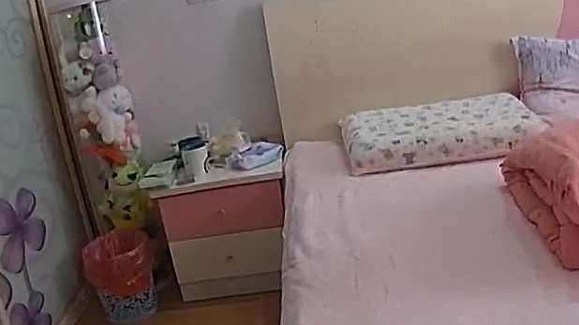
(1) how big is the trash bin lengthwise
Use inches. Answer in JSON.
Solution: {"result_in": 13.9}
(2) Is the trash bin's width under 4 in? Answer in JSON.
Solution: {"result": false}
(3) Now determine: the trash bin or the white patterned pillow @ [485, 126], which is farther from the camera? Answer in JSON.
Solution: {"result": "trash bin"}
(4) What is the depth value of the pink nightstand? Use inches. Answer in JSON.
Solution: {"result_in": 80.2}
